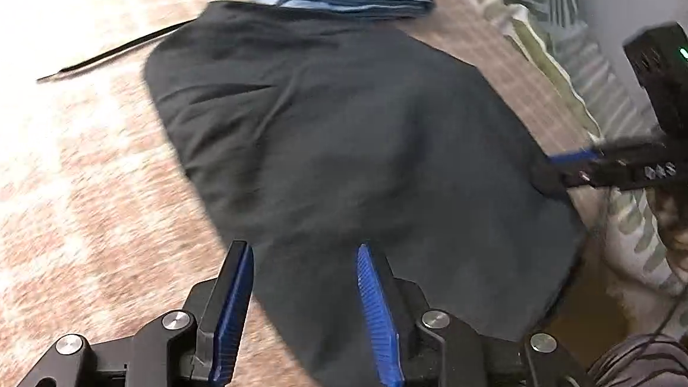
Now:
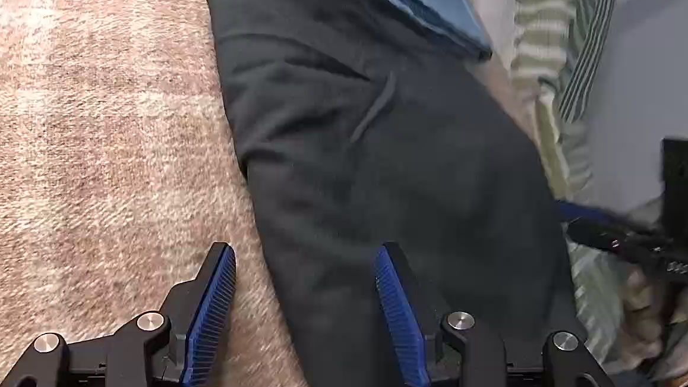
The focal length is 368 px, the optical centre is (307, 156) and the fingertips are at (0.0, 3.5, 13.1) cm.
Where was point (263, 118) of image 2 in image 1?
[185, 148]
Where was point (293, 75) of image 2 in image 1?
[198, 110]
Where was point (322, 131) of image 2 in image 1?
[227, 139]
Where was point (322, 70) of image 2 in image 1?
[223, 96]
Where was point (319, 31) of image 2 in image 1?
[220, 67]
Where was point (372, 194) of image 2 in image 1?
[281, 171]
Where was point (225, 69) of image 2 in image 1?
[164, 124]
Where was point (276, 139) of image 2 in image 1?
[194, 158]
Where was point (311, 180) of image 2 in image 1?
[218, 177]
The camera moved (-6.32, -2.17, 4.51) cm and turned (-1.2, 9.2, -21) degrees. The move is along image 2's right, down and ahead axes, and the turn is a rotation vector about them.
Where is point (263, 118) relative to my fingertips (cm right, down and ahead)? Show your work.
In image 1: (185, 148)
Lens distortion: small
Without the rotation = (185, 148) rotated by (1.2, -9.2, 21) degrees = (130, 82)
Disparity in x = 130 - 263 = -133 px
Pixels from centre = 130 - 307 = -177 px
Depth = (focal length * move right - pixels from centre * move ahead) / disparity = (368 * (-6.32) - (-177) * 4.51) / (-133) = (-2325.76 - (-798.27)) / (-133) = -1527.49 / (-133) = 11.5 cm
Right of the camera = (x - centre x) * depth / focal length = (263 - 307) * 11.5 / 368 = -1.4 cm
Down from the camera = (y - centre y) * depth / focal length = (118 - 156) * 11.5 / 368 = -1.2 cm
From the fingertips = (right, down, depth) - fingertips = (-1.4, -1.2, 11.5) - (0.0, 3.5, 13.1) = (-1.4, -4.7, -1.6) cm
Between the fingers? no
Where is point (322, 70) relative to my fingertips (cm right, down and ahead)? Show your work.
In image 1: (223, 96)
Lens distortion: small
Without the rotation = (223, 96) rotated by (1.2, -9.2, 21) degrees = (189, 47)
Disparity in x = 189 - 322 = -133 px
Pixels from centre = 189 - 307 = -118 px
Depth = (focal length * move right - pixels from centre * move ahead) / disparity = (368 * (-6.32) - (-118) * 4.51) / (-133) = (-2325.76 - (-532.18)) / (-133) = -1793.58 / (-133) = 13.5 cm
Right of the camera = (x - centre x) * depth / focal length = (322 - 307) * 13.5 / 368 = 0.6 cm
Down from the camera = (y - centre y) * depth / focal length = (70 - 156) * 13.5 / 368 = -3.2 cm
From the fingertips = (right, down, depth) - fingertips = (0.6, -3.2, 13.5) - (0.0, 3.5, 13.1) = (0.6, -6.7, 0.4) cm
Between the fingers? no
